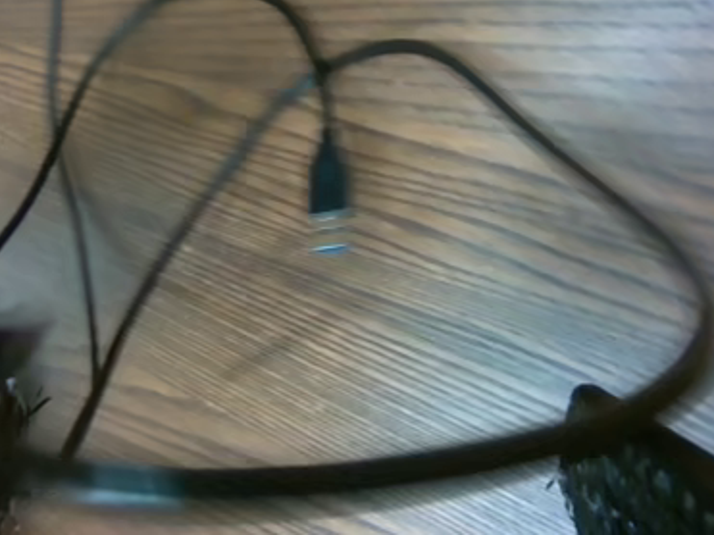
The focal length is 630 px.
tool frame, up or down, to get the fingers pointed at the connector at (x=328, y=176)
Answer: You'd move down.
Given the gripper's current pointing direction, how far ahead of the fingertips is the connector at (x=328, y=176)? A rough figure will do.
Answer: 17 cm from the fingertips.
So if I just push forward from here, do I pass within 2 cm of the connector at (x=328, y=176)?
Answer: no
